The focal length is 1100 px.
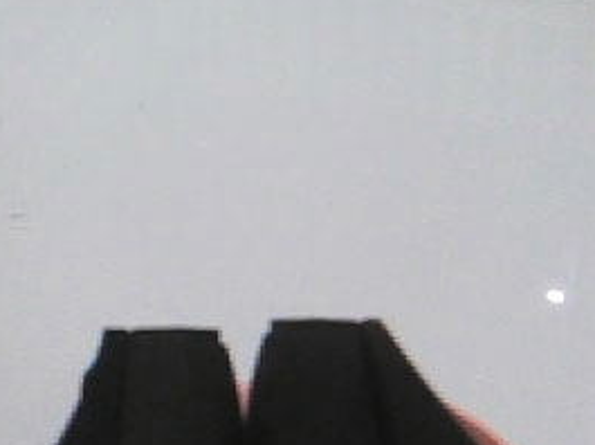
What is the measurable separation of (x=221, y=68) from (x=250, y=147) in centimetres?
10.0

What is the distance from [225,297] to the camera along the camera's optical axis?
0.505m

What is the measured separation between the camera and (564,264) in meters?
0.529

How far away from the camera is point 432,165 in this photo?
601mm

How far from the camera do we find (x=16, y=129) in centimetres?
63.5

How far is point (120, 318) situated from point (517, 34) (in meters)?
0.373

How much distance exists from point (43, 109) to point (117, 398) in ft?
1.889

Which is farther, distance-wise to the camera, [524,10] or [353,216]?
[524,10]

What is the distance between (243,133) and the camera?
0.630 m

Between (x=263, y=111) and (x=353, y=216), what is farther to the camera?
(x=263, y=111)

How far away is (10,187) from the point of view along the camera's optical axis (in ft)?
1.904

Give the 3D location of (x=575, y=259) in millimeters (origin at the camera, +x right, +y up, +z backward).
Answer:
(130, -17, -531)

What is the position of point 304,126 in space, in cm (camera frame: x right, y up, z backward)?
(0.4, 5.5, -63.7)

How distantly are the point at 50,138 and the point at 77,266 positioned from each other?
0.128 m

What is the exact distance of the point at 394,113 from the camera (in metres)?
0.649

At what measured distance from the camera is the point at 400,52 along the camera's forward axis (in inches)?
28.22

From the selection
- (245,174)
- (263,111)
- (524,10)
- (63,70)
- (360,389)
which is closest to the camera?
(360,389)

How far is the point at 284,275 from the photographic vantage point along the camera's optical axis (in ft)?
1.707

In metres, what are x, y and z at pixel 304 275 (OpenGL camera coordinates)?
(0.003, -0.024, -0.520)

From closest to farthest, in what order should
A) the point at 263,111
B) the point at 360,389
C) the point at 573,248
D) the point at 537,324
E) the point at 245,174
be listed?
the point at 360,389 < the point at 537,324 < the point at 573,248 < the point at 245,174 < the point at 263,111

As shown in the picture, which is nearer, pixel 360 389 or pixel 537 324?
pixel 360 389

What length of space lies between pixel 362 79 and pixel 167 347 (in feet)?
1.916

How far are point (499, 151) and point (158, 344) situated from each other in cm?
51.8
